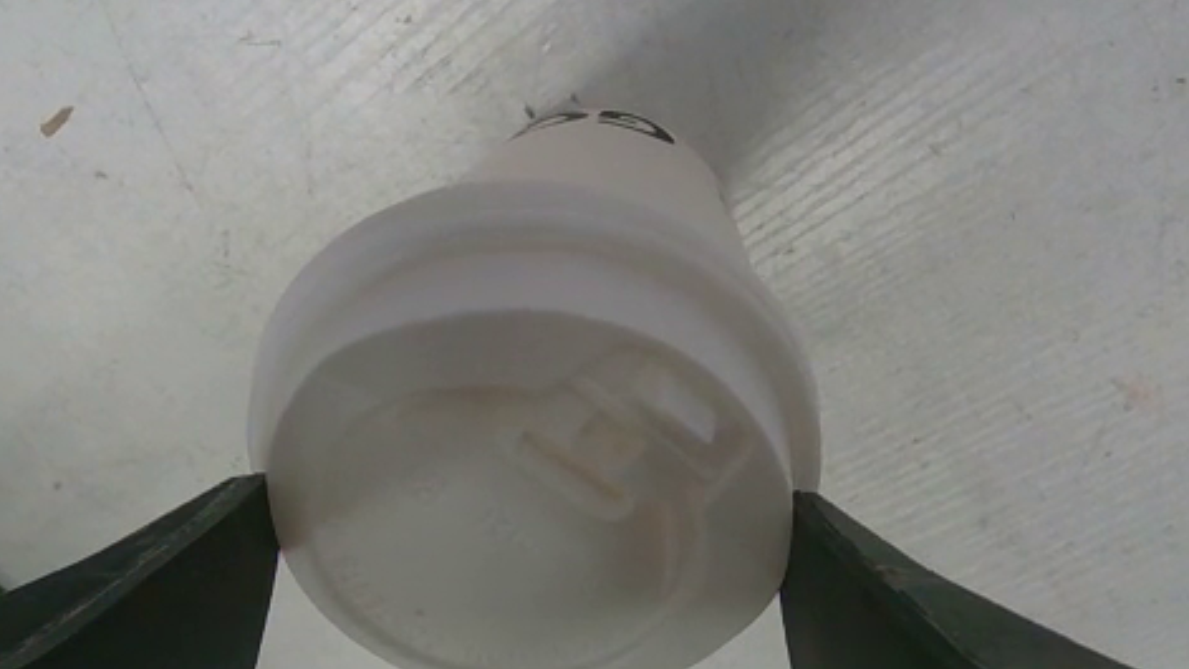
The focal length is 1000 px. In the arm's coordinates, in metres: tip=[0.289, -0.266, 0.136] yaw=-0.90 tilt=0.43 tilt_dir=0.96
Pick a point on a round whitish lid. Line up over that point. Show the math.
Round whitish lid: pixel (531, 412)
Going straight down, the gripper lands at: (524, 506)
Error right in the picture ≈ 0.003 m
Error up in the picture ≈ 0.020 m
Picture right, in the arm's axes = (cos(yaw), sin(yaw)) = (cos(-0.90), sin(-0.90)) = (0.622, -0.783)
Picture up, in the arm's axes = (-sin(yaw), cos(yaw)) = (0.783, 0.622)
Move = error right × picture right + error up × picture up = 0.003 × (0.622, -0.783) + 0.020 × (0.783, 0.622) = (0.018, 0.010) m
Goal = tip + move = (0.289, -0.266) + (0.018, 0.010) = (0.307, -0.256) m
Length of the move = √(0.018² + 0.010²) = 0.021 m
Already lined up (within 0.02 m)? 0.021 ≥ 0.02, so no
